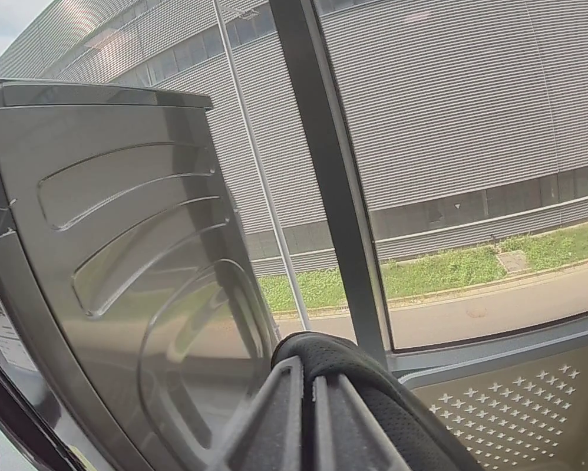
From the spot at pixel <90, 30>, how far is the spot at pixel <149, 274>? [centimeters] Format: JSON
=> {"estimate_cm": 101.4}
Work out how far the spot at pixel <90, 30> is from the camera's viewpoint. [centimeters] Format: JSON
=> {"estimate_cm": 78.3}
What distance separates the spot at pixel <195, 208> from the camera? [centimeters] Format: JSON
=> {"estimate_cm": 42.1}
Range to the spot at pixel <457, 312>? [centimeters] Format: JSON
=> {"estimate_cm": 79.9}
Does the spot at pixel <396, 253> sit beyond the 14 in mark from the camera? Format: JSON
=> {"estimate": true}
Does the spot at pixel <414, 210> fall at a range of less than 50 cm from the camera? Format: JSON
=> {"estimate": false}
